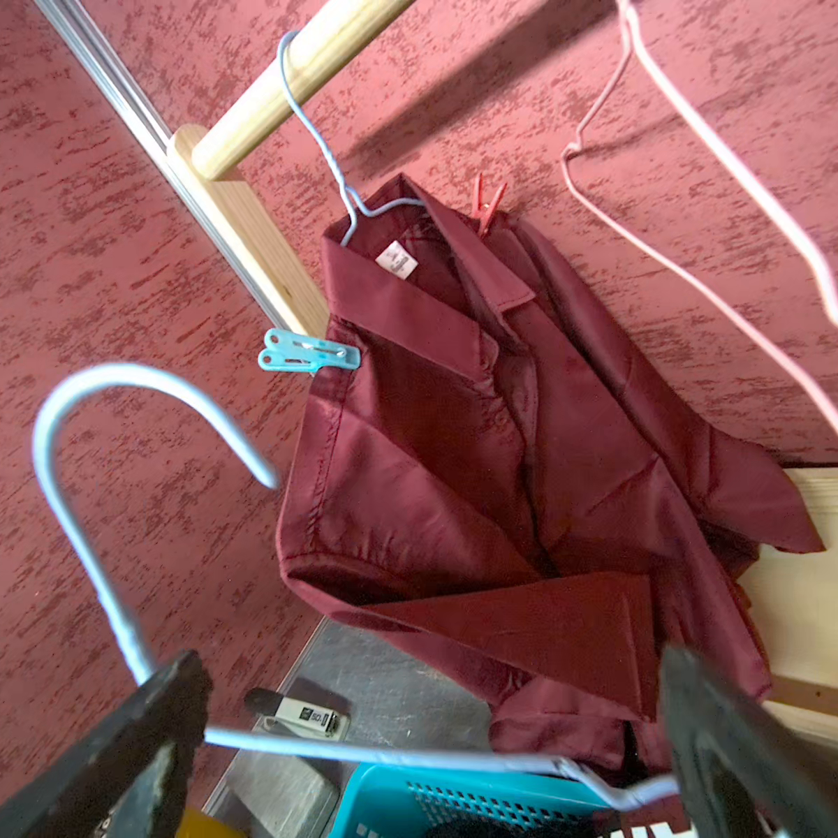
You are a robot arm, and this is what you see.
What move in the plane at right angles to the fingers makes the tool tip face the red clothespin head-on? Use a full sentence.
Centering the claw on the red clothespin means moving it 4.9 cm right and 4.5 cm up.

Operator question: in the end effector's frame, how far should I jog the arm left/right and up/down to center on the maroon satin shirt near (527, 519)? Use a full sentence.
The sideways and vertical offset from the gripper's axis to the maroon satin shirt near (527, 519) is 8.4 cm right and 17.7 cm down.

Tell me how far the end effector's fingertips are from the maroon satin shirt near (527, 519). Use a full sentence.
From the fingertips, the distance to the maroon satin shirt comes to 33.3 cm.

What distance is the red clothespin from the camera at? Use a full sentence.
As far as I can tell, the red clothespin is 43.7 cm from the camera.

